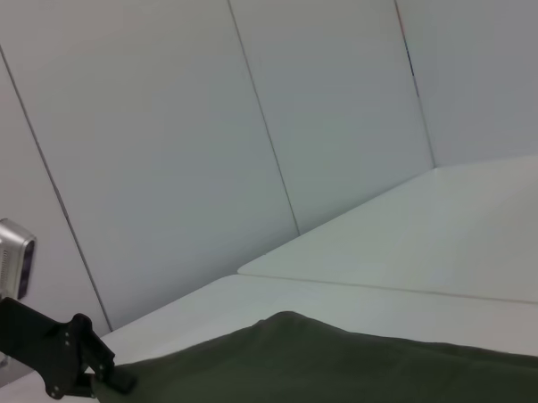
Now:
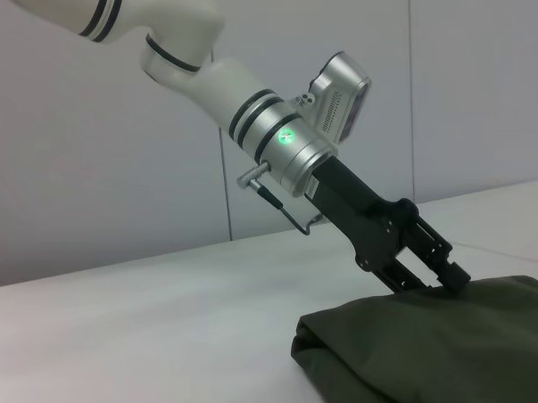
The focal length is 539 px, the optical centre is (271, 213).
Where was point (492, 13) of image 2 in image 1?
[327, 31]
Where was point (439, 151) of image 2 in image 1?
[310, 176]
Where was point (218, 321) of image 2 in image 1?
out of view
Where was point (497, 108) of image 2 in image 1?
[356, 120]
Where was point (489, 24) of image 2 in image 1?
[326, 42]
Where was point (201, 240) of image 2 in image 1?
hidden
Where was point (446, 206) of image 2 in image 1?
[328, 232]
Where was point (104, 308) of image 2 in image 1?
out of view
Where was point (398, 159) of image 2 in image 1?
[271, 194]
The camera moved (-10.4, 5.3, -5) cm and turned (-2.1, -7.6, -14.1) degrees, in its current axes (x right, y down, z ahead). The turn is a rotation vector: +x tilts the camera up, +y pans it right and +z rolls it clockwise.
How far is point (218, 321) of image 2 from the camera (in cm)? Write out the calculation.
Same point in image 1: out of view, so can't triangulate
Depth ≈ 54.0 cm
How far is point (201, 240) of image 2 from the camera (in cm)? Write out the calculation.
Same point in image 1: hidden, so can't triangulate
Depth ≈ 94.0 cm
